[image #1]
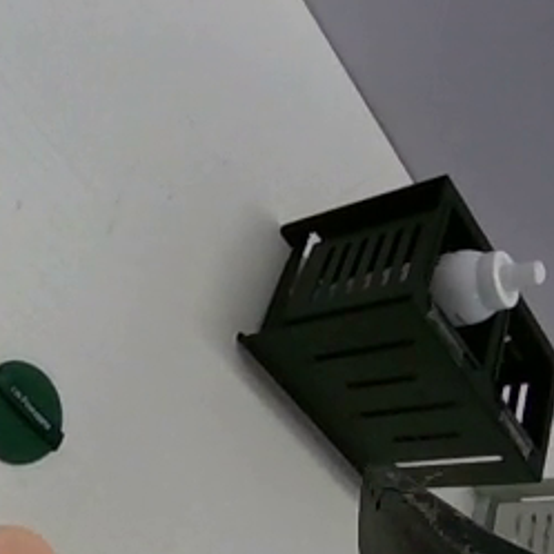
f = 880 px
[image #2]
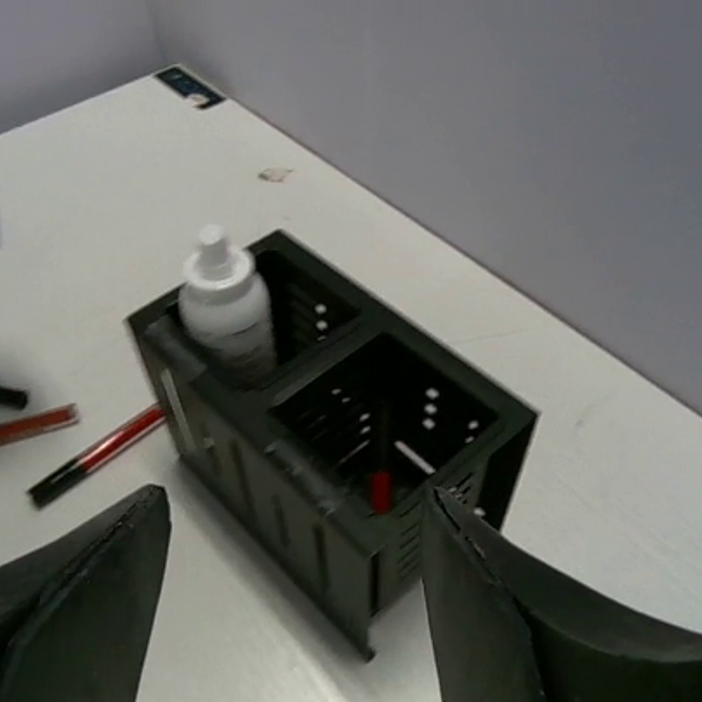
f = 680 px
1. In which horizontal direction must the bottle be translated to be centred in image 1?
left
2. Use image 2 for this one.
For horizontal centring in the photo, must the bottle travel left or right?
right
